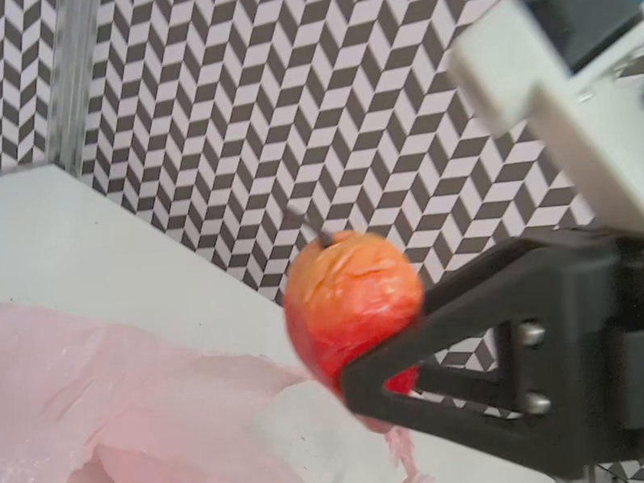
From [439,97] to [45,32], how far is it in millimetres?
440

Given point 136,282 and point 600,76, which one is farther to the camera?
point 136,282

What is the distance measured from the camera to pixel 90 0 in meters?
0.66

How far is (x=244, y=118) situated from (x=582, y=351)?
21.56 inches

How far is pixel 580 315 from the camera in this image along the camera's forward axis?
15.5 cm

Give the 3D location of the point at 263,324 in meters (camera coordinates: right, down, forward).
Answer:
(-0.061, 0.087, 0.579)

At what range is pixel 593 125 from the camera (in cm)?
17.9

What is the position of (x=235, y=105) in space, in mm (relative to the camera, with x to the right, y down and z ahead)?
(-98, -137, 654)

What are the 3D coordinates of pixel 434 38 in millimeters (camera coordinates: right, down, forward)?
(107, -173, 575)

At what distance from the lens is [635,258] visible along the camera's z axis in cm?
15.9

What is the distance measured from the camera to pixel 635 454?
0.15 m

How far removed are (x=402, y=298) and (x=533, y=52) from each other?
77 mm

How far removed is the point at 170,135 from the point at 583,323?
609mm

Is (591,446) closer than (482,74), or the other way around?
(591,446)

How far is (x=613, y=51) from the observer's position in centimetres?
17.9

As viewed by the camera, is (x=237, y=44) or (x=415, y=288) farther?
(x=237, y=44)

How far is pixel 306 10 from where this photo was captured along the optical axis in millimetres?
604

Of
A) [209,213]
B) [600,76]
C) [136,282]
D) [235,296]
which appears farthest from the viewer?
[209,213]

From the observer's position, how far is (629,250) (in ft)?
0.54

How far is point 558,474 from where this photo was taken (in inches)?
6.32

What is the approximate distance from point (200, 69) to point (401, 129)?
23.7 centimetres

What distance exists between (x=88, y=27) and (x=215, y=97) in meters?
0.17

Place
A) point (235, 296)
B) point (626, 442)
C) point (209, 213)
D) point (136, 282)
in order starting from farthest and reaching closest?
point (209, 213) > point (235, 296) > point (136, 282) > point (626, 442)
